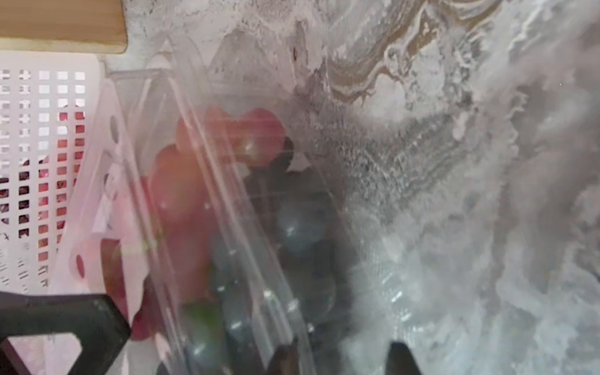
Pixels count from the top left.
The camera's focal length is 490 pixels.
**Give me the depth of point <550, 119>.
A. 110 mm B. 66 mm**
A. 110 mm

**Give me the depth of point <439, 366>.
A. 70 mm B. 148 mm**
B. 148 mm

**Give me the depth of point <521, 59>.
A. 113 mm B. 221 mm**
A. 113 mm

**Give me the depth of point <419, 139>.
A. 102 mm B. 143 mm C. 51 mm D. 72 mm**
B. 143 mm

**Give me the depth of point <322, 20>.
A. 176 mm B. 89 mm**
A. 176 mm

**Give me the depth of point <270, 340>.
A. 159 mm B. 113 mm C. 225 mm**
A. 159 mm

